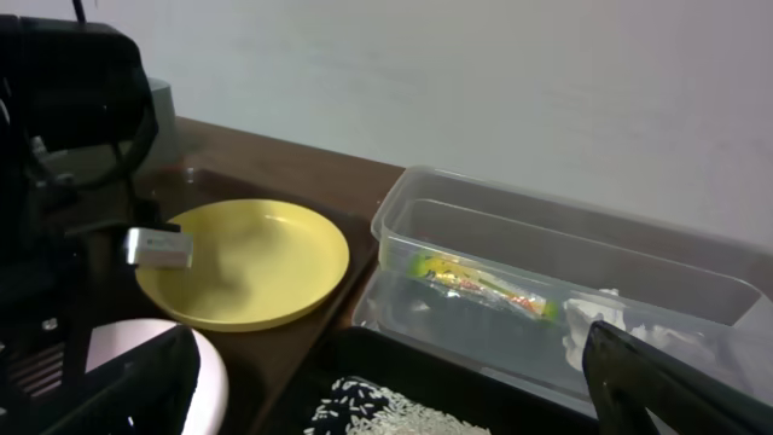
The black tray at pixel (358, 352): nearer than 8 centimetres to the end effector's fingertips? Return JSON.
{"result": false}
How far does the TCP still need to travel forward to reach the level of the yellow plate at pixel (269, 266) (cm)? Return JSON.
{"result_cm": 24.6}
Which way is the yellow plate from the gripper, left or right? Return JSON.
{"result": "left"}
